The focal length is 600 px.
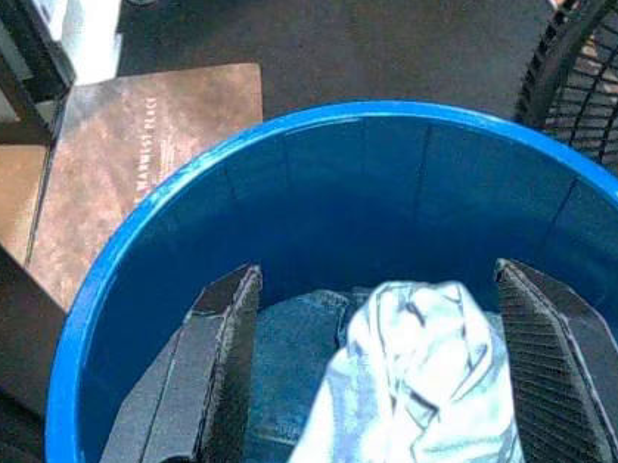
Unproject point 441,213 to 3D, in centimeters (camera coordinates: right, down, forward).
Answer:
(8.8, -1.2, 40.3)

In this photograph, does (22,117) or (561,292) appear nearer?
(561,292)

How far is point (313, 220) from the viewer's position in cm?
41.6

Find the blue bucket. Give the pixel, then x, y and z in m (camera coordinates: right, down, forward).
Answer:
(416, 173), at (0.069, -0.037, 0.387)

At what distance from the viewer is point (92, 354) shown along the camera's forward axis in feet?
0.923

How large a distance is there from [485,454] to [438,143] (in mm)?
179

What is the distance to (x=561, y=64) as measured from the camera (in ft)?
1.159

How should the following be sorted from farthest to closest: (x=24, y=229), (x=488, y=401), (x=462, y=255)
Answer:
(x=24, y=229) → (x=462, y=255) → (x=488, y=401)

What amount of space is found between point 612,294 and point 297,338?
20.6 centimetres

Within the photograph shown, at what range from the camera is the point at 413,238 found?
42.7 cm

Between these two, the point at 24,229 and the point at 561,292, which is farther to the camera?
the point at 24,229

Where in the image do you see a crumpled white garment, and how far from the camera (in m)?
(409,423), 0.354 m

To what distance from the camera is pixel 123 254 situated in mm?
309

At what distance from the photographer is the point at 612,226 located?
0.323 m

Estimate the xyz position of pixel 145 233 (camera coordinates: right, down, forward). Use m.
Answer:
(-0.087, 0.001, 0.322)

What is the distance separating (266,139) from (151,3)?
1082 millimetres

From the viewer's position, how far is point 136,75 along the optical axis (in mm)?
1163

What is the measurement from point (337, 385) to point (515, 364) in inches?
12.12

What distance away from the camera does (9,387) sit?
413 millimetres
